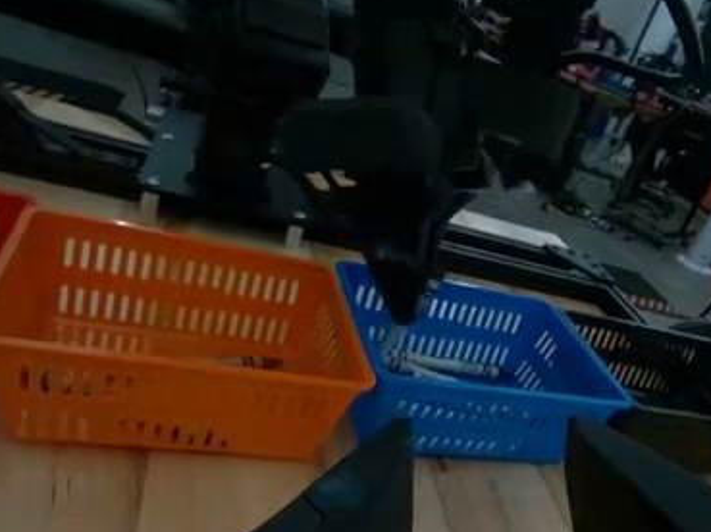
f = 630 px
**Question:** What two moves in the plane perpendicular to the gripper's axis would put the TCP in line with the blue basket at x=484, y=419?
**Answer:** 1.8 centimeters to the right, 9.6 centimeters down

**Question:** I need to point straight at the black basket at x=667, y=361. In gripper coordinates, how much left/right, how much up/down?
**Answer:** 17.4 centimeters to the right, 13.3 centimeters down

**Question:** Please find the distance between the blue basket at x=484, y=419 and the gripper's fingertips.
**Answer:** roughly 21.1 centimeters

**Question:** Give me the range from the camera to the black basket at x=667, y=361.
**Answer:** roughly 48.4 centimeters

